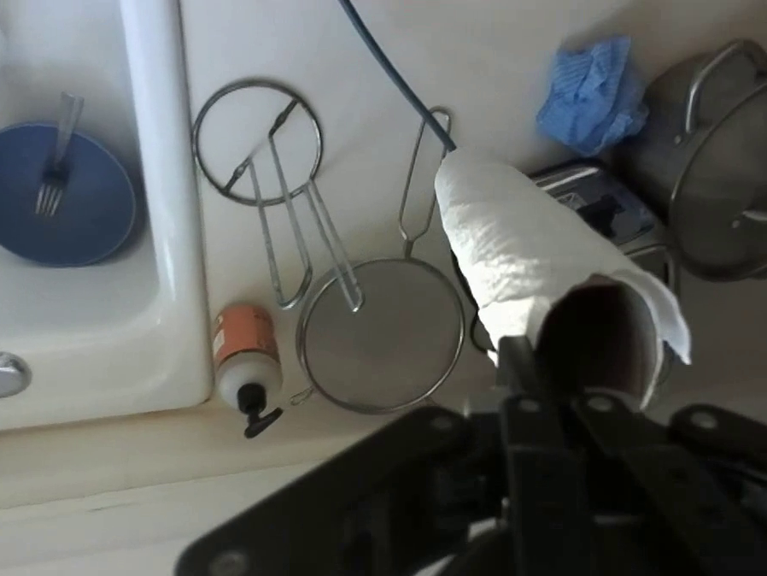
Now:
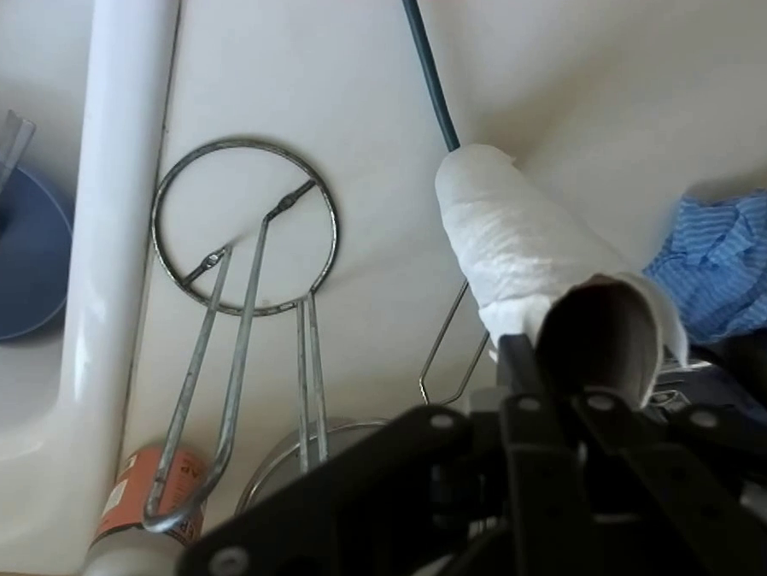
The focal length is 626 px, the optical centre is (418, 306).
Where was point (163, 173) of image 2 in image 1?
[194, 118]
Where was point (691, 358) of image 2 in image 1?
[584, 167]
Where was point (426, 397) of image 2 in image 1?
[406, 236]
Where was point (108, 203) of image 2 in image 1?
[165, 148]
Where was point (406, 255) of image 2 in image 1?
[370, 138]
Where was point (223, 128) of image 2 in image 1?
[227, 77]
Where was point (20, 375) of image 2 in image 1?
[118, 282]
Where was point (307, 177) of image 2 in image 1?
[290, 98]
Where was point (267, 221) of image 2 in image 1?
[271, 136]
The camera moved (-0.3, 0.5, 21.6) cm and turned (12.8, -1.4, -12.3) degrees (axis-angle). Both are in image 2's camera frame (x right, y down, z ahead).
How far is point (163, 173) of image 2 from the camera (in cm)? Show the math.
In image 1: (194, 118)
Lens distortion: small
With the camera's turn undone = (194, 118) rotated by (-12.8, 1.4, 12.3) degrees = (249, 224)
Shift in x = 249 − 163 = 86 px
Pixels from centre = 249 − 418 = -169 px
Depth = (focal length × move right − pixels from centre × move ahead) / shift = (626 × (-0.3) − (-169) × 21.6) / 86 = (-187.8 − (-3650.4)) / 86 = 3462.6 / 86 = 40.3 cm
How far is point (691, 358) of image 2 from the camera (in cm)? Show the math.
In image 1: (584, 167)
Lens distortion: small
With the camera's turn undone = (584, 167) rotated by (-12.8, 1.4, 12.3) degrees = (608, 347)
Shift in x = 608 − 691 = -83 px
Pixels from centre = 608 − 418 = 190 px
Depth = (focal length × move right − pixels from centre × move ahead) / shift = (626 × (-0.3) − 190 × 21.6) / (-83) = (-187.8 − 4104) / (-83) = -4291.8 / (-83) = 51.7 cm
